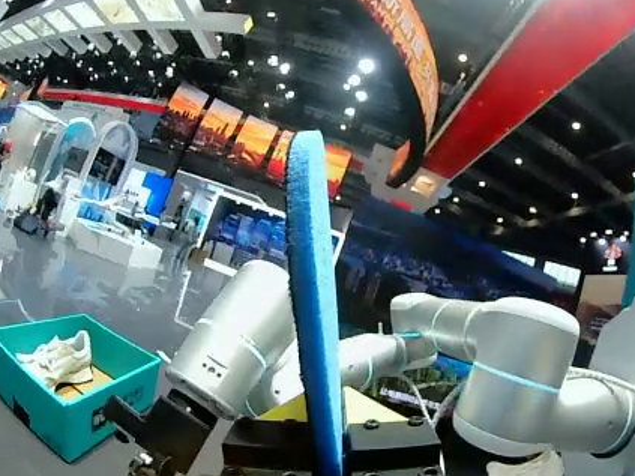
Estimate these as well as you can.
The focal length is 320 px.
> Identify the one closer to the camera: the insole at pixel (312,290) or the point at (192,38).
It's the insole at pixel (312,290).
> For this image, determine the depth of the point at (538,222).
It's 661.1 cm away.
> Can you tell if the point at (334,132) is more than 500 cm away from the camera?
Yes
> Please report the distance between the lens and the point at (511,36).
The camera is 305.8 cm from the point at (511,36).
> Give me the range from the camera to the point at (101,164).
It's about 498.0 cm away.
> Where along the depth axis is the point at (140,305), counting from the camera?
348.3 cm from the camera.
